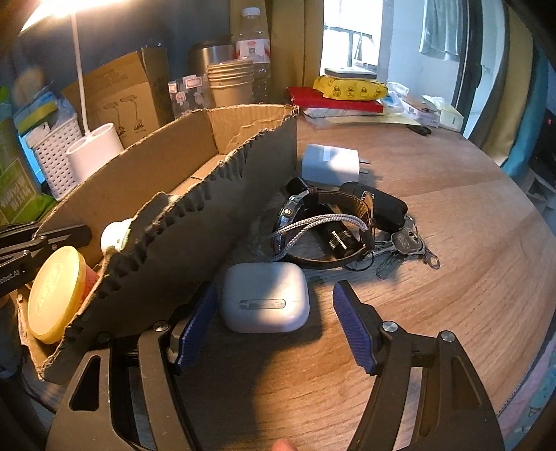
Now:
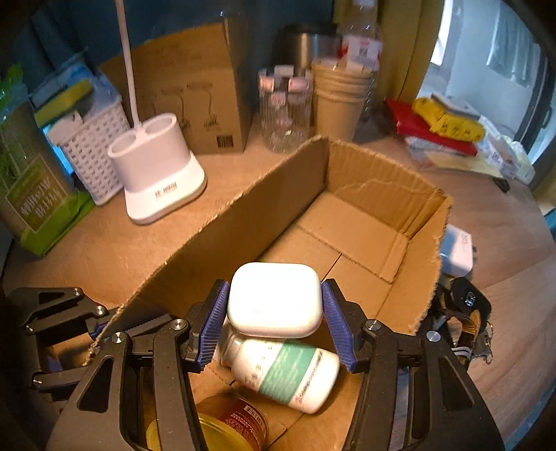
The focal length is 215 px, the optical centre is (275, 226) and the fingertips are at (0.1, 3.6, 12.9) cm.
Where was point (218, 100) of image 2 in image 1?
[141, 107]
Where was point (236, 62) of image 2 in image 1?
[152, 77]
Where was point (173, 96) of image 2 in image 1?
[111, 109]
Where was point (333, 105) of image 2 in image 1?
[222, 91]
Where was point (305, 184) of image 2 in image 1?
[196, 149]
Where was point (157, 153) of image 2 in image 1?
[100, 154]
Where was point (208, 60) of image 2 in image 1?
[132, 79]
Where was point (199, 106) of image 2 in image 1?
[129, 114]
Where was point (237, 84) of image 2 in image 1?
[154, 93]
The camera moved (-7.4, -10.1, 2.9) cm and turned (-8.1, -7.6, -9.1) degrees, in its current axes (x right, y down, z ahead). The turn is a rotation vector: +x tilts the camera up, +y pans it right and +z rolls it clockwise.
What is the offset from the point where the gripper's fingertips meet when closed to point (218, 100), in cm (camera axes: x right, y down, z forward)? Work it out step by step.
Match in image 1: (141, 107)
Lens distortion: too large to triangulate
Estimated depth: about 20.7 cm
Right of the camera: about -6.4 cm
Down from the camera: about -14.4 cm
From the fingertips = (right, down, depth) - fingertips = (-6.4, -14.4, 20.7) - (0.1, 3.6, 12.9) = (-6.5, -18.0, 7.8) cm
Is that point where the fingertips would close? no
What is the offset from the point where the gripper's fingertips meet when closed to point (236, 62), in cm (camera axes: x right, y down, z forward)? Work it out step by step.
Match in image 1: (152, 77)
Lens distortion: too large to triangulate
Estimated depth: about 17.9 cm
Right of the camera: about -4.2 cm
Down from the camera: about -17.9 cm
From the fingertips = (right, down, depth) - fingertips = (-4.2, -17.9, 17.9) - (0.1, 3.6, 12.9) = (-4.3, -21.5, 5.0) cm
Is that point where the fingertips would close? no
